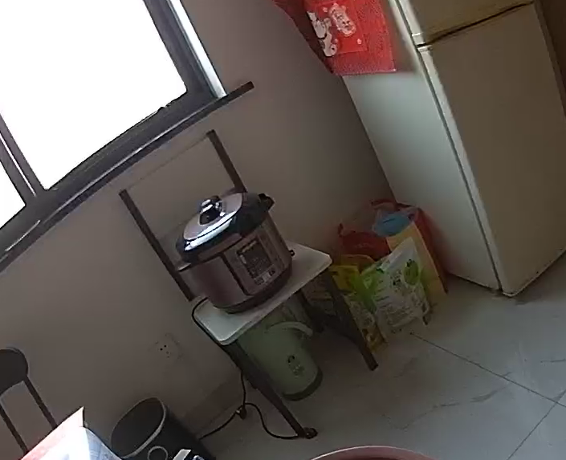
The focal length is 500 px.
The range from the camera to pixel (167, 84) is 1.72 m.
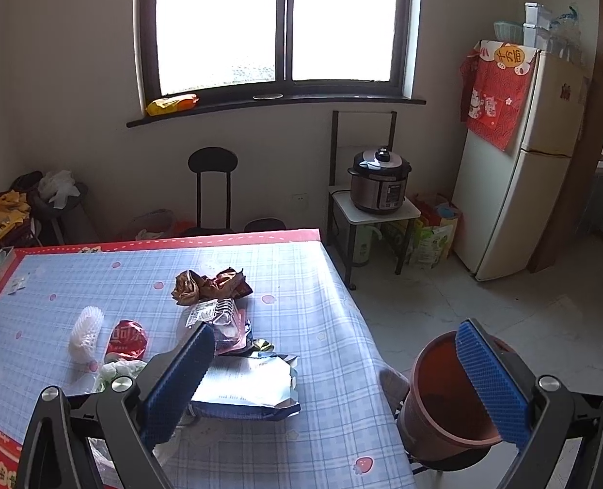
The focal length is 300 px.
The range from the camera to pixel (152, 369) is 0.09 m.
